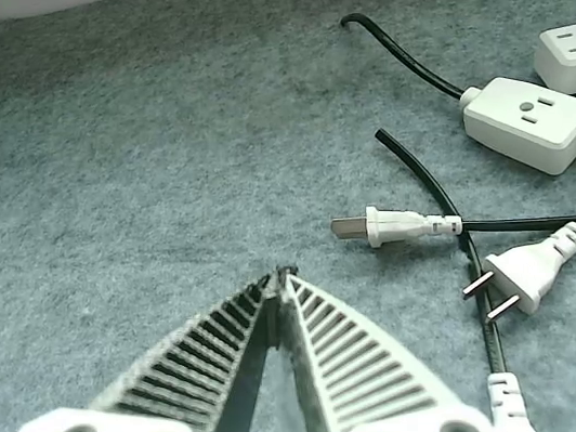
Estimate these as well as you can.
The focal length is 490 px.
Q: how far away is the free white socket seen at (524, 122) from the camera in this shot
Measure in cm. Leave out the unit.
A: 20.6
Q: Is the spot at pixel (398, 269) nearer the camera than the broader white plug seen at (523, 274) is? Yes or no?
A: No.
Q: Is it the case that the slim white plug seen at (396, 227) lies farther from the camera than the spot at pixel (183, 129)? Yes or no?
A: No.
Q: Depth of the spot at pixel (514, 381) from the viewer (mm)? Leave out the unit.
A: 163
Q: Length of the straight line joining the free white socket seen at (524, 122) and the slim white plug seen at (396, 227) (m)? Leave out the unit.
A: 0.072
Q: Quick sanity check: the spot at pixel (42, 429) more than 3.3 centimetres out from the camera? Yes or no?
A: Yes.
